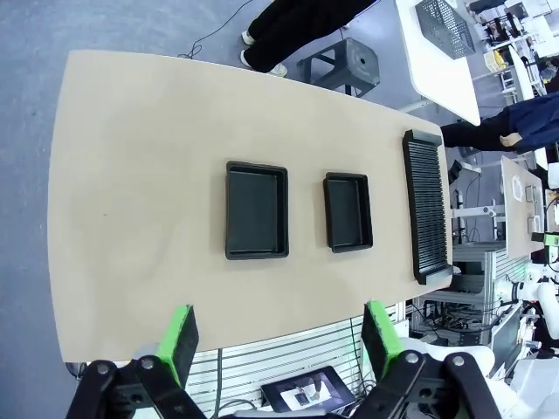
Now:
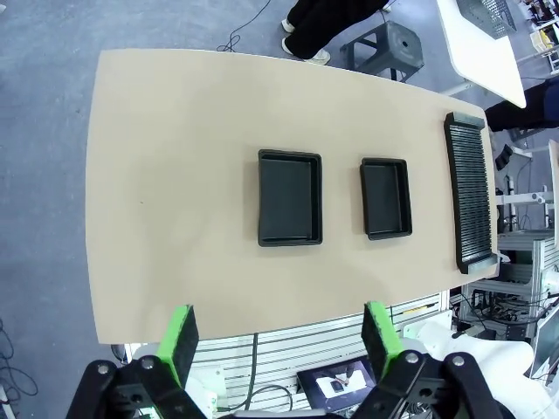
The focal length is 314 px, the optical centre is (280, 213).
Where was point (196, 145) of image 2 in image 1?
[164, 154]
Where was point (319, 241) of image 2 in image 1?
[285, 254]
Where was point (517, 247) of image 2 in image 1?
[467, 258]
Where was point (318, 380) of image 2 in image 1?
[282, 393]
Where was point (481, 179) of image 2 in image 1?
[437, 194]
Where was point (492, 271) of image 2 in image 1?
[448, 282]
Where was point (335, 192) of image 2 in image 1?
[300, 206]
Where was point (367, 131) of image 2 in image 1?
[331, 146]
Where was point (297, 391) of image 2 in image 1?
[262, 404]
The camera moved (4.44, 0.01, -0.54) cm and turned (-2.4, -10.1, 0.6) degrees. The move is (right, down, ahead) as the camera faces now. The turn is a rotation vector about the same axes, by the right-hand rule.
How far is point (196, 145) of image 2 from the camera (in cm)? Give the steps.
Same point in image 1: (164, 154)
Lens distortion: too large to triangulate
Depth by eye ≈ 59.0 cm
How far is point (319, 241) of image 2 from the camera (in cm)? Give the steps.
Same point in image 1: (285, 254)
Lens distortion: small
Corrected for the turn = (285, 254) rotated by (2.4, 10.1, -0.6) degrees = (341, 241)
Disparity in x = 341 - 319 = 22 px
Pixels from centre = 341 - 280 = 61 px
Depth = (focal length * move right - pixels from centre * move ahead) / disparity = (314 * 4.44 - 61 * (-0.54)) / 22 = (1394.16 - (-32.94)) / 22 = 1427.1 / 22 = 64.9 cm
